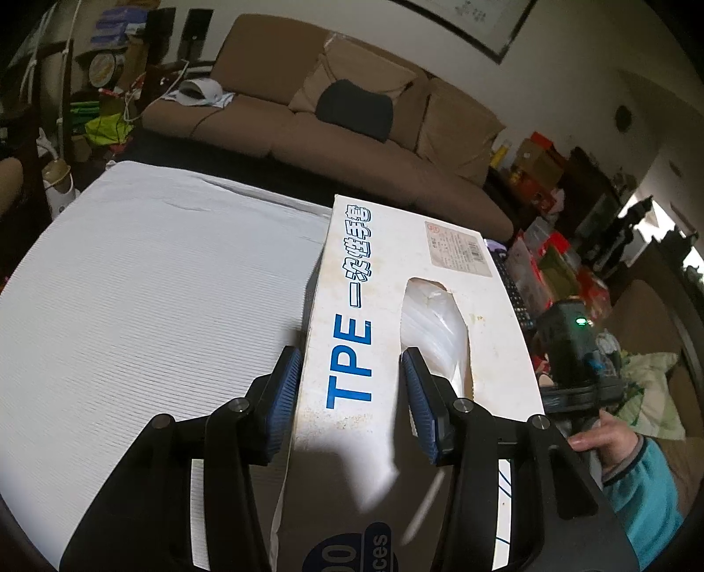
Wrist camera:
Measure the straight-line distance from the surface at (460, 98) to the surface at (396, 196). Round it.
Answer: 86 cm
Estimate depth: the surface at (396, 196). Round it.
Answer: 105 cm
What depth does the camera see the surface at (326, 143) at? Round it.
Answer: 95 cm
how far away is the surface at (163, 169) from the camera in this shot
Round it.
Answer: 45 cm
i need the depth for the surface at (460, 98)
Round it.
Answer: 120 cm
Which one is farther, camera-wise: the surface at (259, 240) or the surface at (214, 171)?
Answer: the surface at (214, 171)
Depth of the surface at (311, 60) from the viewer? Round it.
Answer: 102 cm
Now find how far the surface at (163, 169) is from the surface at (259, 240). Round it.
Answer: 30 cm
